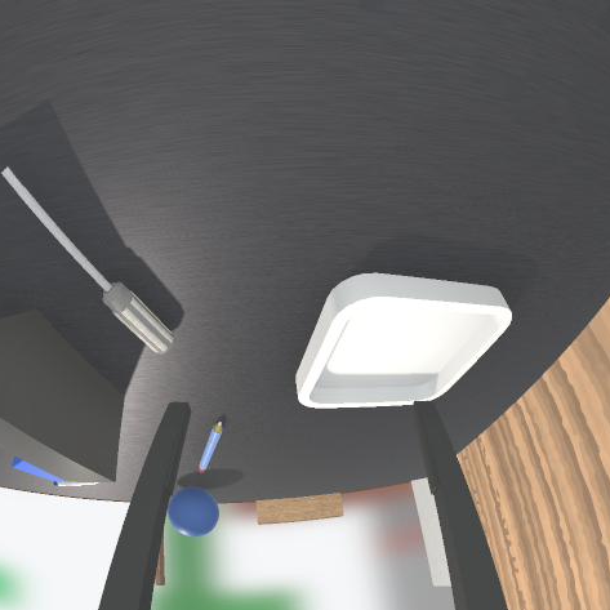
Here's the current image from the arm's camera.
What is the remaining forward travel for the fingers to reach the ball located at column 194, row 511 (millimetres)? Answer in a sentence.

Ignoring sideways offset, the ball located at column 194, row 511 is ahead of the fingertips along the gripper's pointing direction by 95 millimetres.

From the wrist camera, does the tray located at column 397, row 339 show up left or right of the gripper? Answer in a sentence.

The lateral correction needed for the tray located at column 397, row 339 is to the right.

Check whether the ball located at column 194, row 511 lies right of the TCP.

no

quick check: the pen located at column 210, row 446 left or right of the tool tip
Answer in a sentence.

Compared with the jaws, the pen located at column 210, row 446 is off to the left.

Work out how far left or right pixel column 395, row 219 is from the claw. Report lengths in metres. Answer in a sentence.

With respect to the gripper tips, the lateral displacement of pixel column 395, row 219 is 0.038 metres right.

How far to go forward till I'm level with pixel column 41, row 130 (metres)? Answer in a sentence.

The axial distance from the jaws to pixel column 41, row 130 is 0.039 metres.

